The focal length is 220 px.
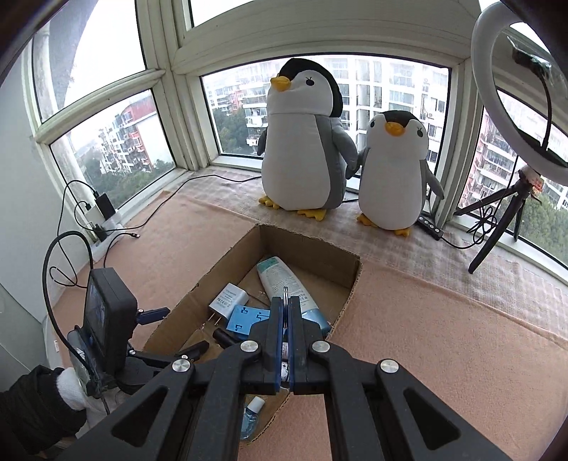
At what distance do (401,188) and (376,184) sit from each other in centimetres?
4.2

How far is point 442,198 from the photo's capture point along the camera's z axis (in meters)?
0.283

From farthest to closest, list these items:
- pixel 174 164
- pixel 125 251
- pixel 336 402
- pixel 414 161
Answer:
pixel 174 164
pixel 125 251
pixel 414 161
pixel 336 402

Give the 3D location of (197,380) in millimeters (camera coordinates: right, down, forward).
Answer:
(-31, 48, 62)

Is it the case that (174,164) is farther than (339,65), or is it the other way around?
(174,164)

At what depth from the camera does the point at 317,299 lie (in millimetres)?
289

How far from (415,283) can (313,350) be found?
28.4 cm

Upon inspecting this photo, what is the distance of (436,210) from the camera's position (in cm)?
36.4

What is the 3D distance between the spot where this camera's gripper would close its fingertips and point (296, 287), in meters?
0.145

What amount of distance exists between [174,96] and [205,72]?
12.4 centimetres

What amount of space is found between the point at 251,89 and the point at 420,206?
1.567 feet

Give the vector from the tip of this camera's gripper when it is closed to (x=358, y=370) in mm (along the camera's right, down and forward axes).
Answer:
(26, 9, -62)

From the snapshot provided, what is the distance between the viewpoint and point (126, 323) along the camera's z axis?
143 mm

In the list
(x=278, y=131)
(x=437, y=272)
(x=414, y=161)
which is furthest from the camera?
(x=278, y=131)

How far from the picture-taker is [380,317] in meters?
0.263

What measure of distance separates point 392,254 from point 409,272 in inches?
1.78

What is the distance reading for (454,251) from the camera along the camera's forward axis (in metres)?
0.317

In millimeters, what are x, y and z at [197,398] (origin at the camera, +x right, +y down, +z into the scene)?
(-32, 55, 60)

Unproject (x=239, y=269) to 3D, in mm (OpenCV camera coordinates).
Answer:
(-68, 35, 316)

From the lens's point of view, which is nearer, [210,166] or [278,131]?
[278,131]

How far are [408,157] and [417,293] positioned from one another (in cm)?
20.3

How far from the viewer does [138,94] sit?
1.372 feet

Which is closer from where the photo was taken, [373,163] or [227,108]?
[373,163]

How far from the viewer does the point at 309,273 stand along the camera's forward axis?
322mm

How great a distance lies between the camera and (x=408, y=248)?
1.114 feet

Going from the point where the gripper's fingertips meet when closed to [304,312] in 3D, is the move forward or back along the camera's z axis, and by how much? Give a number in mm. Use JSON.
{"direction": "forward", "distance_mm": 116}

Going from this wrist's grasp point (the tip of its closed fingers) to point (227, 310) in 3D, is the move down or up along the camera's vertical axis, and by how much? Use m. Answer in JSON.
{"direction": "down", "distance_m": 0.047}
